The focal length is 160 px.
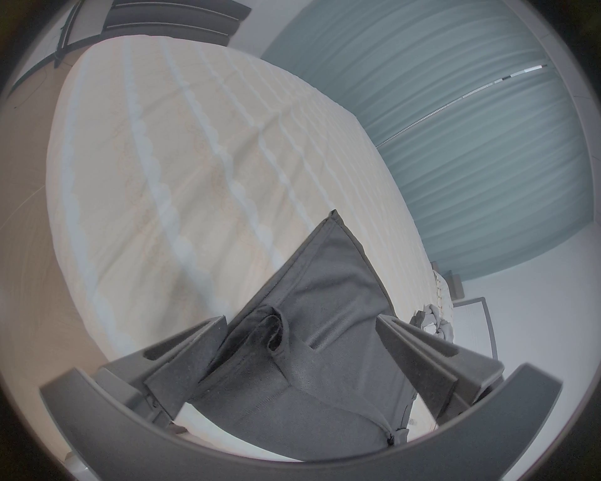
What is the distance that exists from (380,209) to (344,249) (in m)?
0.326

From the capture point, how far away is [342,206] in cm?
30.8

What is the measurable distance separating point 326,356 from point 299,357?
0.040 m

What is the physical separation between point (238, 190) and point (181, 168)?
0.060 meters

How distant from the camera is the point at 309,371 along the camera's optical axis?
14.2 centimetres

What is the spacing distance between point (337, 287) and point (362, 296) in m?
0.068

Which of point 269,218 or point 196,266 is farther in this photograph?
point 269,218

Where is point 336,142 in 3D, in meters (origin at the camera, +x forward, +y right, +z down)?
(0.429, 0.106, -0.292)

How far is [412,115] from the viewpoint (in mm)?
979

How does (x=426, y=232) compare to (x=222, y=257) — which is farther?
(x=426, y=232)

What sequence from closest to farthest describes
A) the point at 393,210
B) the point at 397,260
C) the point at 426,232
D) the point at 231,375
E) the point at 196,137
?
the point at 231,375
the point at 196,137
the point at 397,260
the point at 393,210
the point at 426,232

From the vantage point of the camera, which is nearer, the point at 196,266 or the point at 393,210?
the point at 196,266

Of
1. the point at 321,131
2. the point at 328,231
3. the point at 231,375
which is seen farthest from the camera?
the point at 321,131

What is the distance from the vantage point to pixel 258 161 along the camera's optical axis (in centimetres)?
19.2

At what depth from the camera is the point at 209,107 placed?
0.160 m

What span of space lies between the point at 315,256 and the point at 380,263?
22.7 centimetres

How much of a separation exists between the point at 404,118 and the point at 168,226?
1698 mm

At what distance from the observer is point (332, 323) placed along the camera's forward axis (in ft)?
0.604

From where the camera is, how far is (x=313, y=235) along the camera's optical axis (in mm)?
217

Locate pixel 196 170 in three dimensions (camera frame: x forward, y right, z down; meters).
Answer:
(0.132, -0.100, -0.068)

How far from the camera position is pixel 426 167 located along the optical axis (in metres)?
1.118

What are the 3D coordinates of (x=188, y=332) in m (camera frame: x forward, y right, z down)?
(0.065, -0.056, 0.046)

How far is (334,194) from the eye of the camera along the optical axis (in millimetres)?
299
